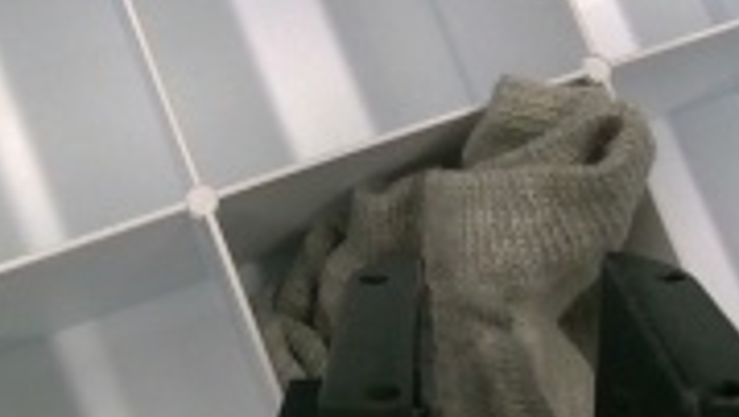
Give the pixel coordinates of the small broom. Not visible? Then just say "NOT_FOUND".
NOT_FOUND
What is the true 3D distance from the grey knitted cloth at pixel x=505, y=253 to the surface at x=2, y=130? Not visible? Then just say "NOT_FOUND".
about 10.7 cm
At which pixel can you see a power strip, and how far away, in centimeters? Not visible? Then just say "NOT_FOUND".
NOT_FOUND
